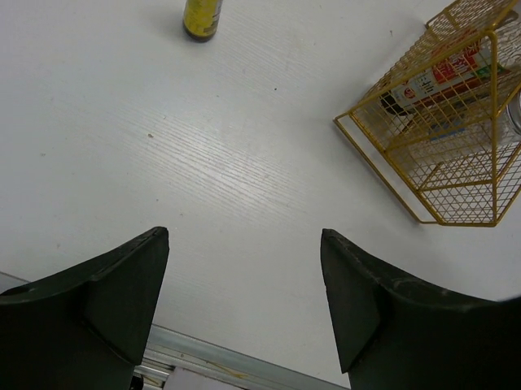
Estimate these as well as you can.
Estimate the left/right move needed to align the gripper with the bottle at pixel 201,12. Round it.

left by 6 cm

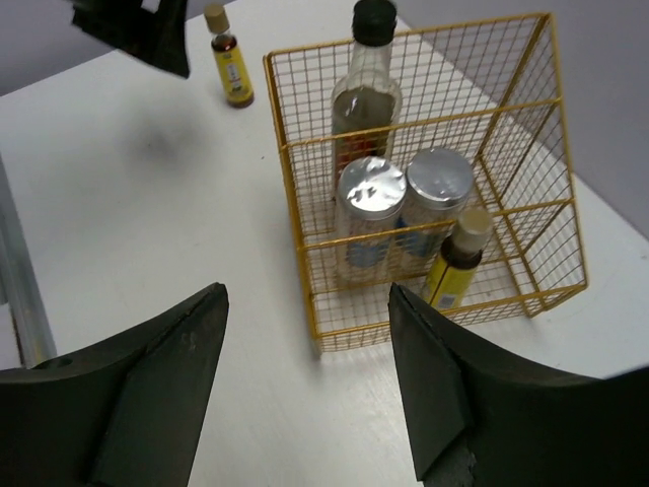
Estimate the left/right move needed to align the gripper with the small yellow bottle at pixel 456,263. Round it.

right by 12 cm

